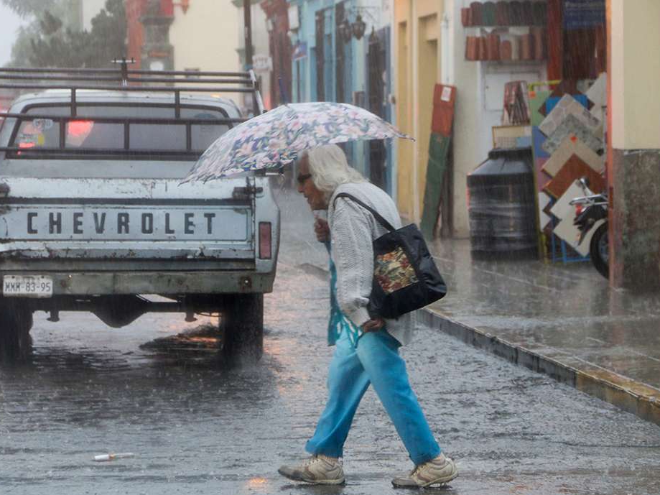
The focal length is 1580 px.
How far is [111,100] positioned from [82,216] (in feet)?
5.74

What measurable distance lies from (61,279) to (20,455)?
2.59 metres

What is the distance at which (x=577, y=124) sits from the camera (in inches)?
663

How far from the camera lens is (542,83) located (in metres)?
17.8

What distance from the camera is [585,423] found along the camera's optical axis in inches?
338

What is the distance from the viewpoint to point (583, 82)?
18066mm

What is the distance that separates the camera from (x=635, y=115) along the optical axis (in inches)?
552

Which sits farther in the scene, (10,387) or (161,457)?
(10,387)

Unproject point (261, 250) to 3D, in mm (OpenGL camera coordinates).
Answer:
(-447, -19, -10258)

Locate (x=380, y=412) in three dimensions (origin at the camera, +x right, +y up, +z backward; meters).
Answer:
(0.29, -0.94, -8.99)

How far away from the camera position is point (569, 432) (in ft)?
27.2

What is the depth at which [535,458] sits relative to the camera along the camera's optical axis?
755cm

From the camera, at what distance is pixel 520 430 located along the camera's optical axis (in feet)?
27.5

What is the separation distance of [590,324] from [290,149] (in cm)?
569

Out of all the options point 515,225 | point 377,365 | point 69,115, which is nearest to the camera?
point 377,365

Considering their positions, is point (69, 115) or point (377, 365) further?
point (69, 115)

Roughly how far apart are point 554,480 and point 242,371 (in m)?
3.98

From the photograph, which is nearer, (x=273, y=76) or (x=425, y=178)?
(x=425, y=178)

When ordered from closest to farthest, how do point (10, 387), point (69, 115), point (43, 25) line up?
point (10, 387), point (69, 115), point (43, 25)

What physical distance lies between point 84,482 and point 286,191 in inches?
1159

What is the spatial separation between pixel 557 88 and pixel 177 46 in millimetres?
45062

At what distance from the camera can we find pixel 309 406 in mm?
9185

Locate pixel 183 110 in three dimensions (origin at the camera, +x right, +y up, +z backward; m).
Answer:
(-1.13, 1.05, -12.19)
